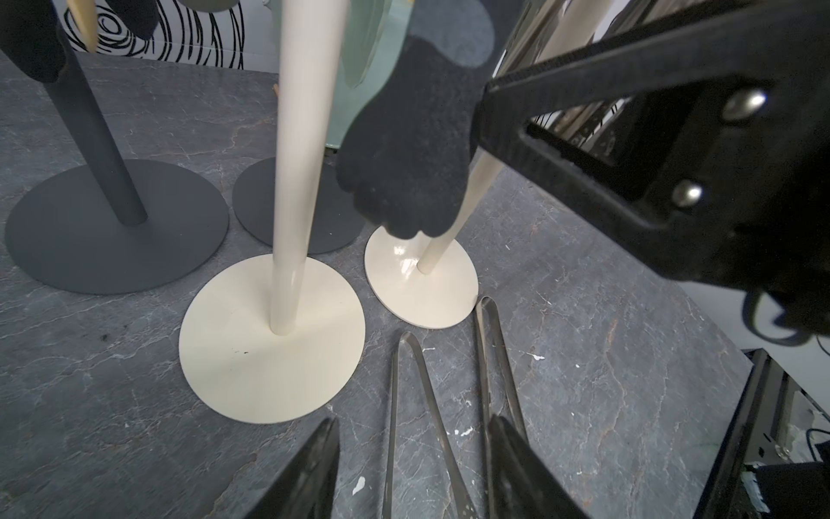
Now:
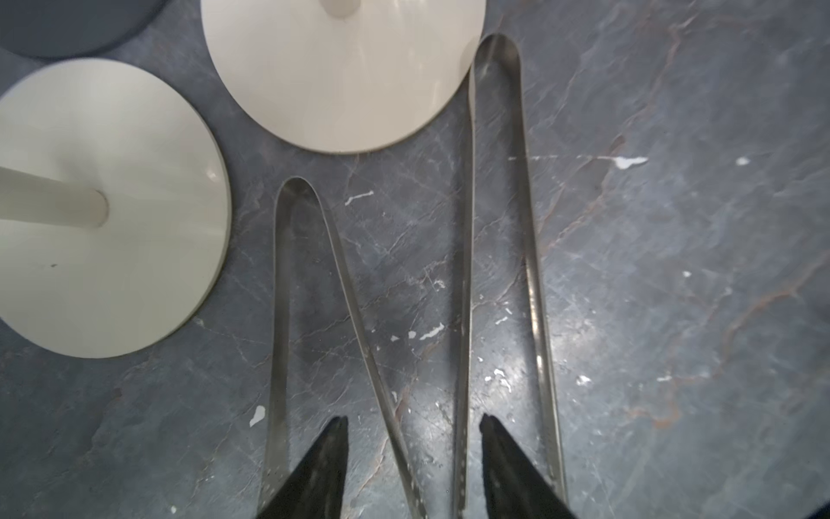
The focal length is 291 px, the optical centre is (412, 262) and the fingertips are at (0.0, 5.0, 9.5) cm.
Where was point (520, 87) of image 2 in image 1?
[498, 316]
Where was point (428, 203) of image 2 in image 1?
[460, 359]
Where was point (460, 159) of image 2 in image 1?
[473, 341]
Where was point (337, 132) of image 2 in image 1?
[420, 316]
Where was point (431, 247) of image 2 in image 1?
[463, 382]
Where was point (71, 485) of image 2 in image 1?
out of view
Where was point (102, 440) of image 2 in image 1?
[224, 503]
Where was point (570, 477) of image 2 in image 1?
out of view
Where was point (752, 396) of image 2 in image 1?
[617, 487]
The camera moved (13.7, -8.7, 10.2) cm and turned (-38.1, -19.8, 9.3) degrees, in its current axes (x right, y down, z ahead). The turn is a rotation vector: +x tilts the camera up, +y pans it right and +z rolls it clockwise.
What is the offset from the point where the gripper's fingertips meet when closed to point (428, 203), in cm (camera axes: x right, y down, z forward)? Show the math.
Match in image 1: (460, 359)
Lens distortion: small
With the camera's turn undone = (460, 359) rotated by (38.1, 19.8, -9.3) degrees = (580, 136)
Disparity in x = 580 - 428 = 152 px
Pixels from centre = 580 - 412 = 168 px
Depth = (focal length * move right - pixels from centre * move ahead) / disparity = (291 * 13.7 - 168 * 10.2) / 152 = (3986.7 - 1713.6) / 152 = 2273.1 / 152 = 15.0 cm
Right of the camera: about 0.8 cm
Down from the camera: about -2.8 cm
Offset = (right, down, depth) - fingertips = (0.8, -2.8, 15.0) - (0.0, 5.0, 9.5) = (0.8, -7.8, 5.5) cm
Is that point where the fingertips would close? no
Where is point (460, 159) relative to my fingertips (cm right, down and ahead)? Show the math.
Match in image 1: (473, 341)
Lens distortion: small
With the camera's turn undone = (473, 341) rotated by (38.1, 19.8, -9.3) degrees = (600, 110)
Disparity in x = 600 - 460 = 140 px
Pixels from centre = 600 - 412 = 188 px
Depth = (focal length * move right - pixels from centre * move ahead) / disparity = (291 * 13.7 - 188 * 10.2) / 140 = (3986.7 - 1917.6) / 140 = 2069.1 / 140 = 14.8 cm
Right of the camera: about 2.5 cm
Down from the camera: about -4.9 cm
Offset = (right, down, depth) - fingertips = (2.5, -4.9, 14.8) - (0.0, 5.0, 9.5) = (2.5, -9.9, 5.3) cm
Is that point where the fingertips would close? no
